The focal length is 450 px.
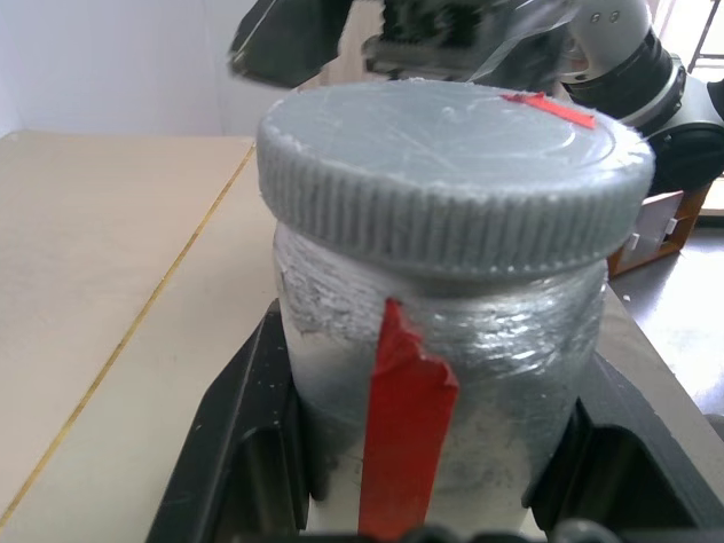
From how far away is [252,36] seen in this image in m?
0.103

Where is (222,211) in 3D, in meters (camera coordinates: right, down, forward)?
(-0.143, -0.062, 0.464)

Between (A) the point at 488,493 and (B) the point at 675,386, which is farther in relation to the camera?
(B) the point at 675,386

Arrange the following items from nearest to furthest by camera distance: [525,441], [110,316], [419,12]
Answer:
1. [525,441]
2. [419,12]
3. [110,316]

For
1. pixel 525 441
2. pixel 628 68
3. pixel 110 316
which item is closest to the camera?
pixel 525 441

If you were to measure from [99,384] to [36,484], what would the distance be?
0.214 ft

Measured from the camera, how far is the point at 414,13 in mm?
127

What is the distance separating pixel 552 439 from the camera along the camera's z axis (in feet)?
0.203

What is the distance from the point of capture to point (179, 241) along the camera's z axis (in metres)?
0.416

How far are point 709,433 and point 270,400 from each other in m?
0.288

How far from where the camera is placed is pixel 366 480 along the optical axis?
0.197ft

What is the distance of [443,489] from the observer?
6.1cm

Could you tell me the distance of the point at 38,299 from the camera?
343 millimetres

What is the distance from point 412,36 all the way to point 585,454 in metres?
0.117

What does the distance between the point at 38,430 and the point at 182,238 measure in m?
0.208

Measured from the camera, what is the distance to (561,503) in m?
0.066

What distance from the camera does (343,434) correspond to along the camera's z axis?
61 mm

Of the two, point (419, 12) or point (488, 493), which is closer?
point (488, 493)

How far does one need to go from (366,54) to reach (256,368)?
0.111m

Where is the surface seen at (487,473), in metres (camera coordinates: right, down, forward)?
(0.017, 0.027, 0.060)

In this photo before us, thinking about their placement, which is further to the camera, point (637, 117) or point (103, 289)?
point (103, 289)

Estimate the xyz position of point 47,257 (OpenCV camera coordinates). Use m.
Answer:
(-0.276, -0.013, 0.391)
